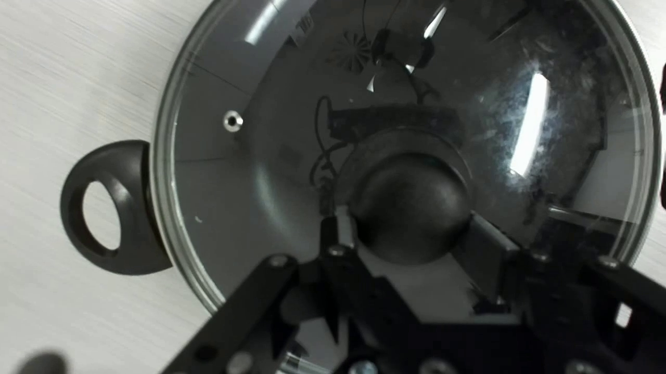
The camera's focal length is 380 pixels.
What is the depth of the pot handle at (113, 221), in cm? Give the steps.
Physical span: about 8.3 cm
Edge pixels: (99, 147), (123, 274)
Span in the image = sqrt((123 - 99)^2 + (274 - 147)^2) = 129 px
Distance from the camera = focal length * physical span / span in the image = 380 * 8.3 / 129 = 24.4 cm
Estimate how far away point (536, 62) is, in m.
0.20
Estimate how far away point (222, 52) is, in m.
0.21
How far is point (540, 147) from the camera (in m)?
0.21
